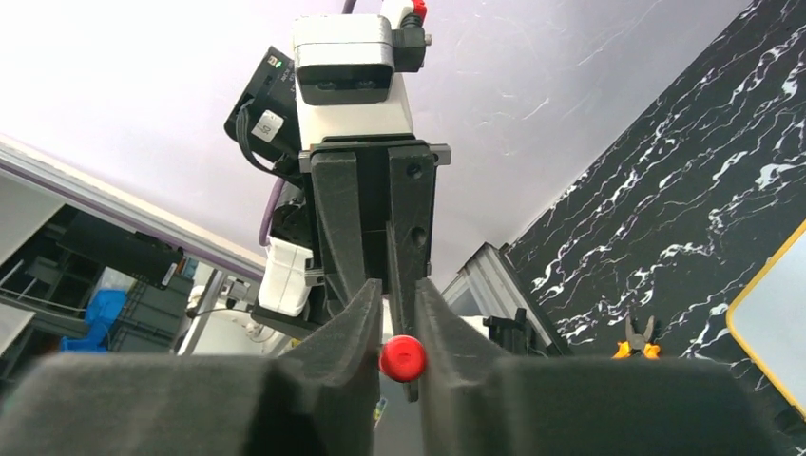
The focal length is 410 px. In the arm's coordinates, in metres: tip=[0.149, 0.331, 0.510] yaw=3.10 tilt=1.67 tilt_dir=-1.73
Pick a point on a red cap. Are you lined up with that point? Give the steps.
Red cap: pixel (401, 361)
Where the gripper would land if it went straight down: below the image
Offset right in the image: about 0.022 m
Offset up in the image: about -0.048 m, ignoring height (the point only appears above the landing spot because of the viewpoint)
Image right, in the arm's axes = (cos(yaw), sin(yaw)) = (cos(3.10), sin(3.10)) = (-0.999, 0.042)
Image up, in the arm's axes = (-sin(yaw), cos(yaw)) = (-0.042, -0.999)
Move = offset right * image right + offset up * image up = 0.022 * (-0.999, 0.042) + (-0.048) * (-0.042, -0.999) = (-0.020, 0.049) m
Target = tip + move = (0.149, 0.331) + (-0.020, 0.049) = (0.129, 0.380) m
Distance to move = sqrt((-0.020)^2 + 0.049^2) = 0.053 m
Lined up (within 0.02 m)? 0.053 >= 0.02, so no
